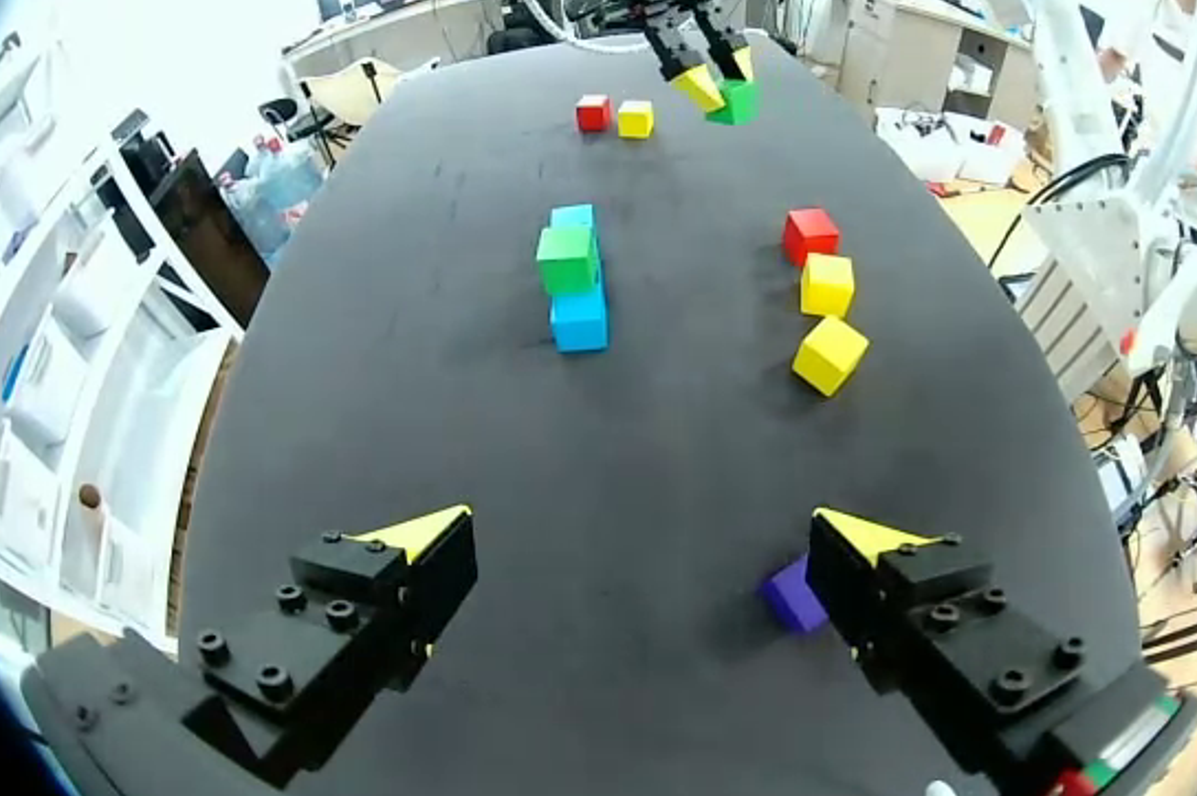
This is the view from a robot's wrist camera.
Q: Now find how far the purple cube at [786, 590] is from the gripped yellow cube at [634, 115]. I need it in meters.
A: Approximately 0.431 meters
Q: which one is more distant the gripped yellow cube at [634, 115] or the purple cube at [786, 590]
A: The gripped yellow cube
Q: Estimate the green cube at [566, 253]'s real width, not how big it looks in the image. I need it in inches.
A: Approximately 1.3 inches
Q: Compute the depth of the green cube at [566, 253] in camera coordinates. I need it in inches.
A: Approximately 10.1 inches
